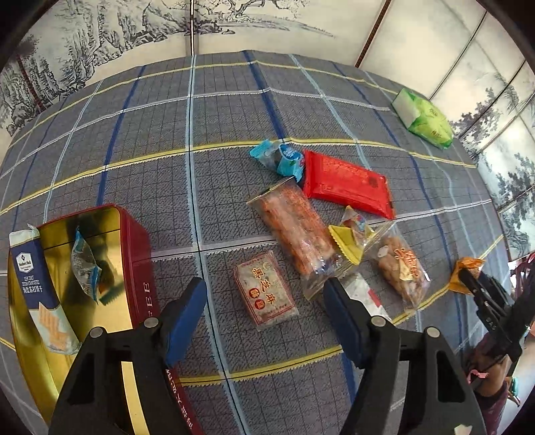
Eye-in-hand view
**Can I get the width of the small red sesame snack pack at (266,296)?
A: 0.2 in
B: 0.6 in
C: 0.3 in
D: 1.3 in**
D: 1.3 in

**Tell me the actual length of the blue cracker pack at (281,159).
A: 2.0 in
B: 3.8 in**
A: 2.0 in

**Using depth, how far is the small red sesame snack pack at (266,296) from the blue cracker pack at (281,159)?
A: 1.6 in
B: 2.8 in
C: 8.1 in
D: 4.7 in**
D: 4.7 in

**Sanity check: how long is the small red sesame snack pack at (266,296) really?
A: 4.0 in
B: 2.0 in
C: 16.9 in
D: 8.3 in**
B: 2.0 in

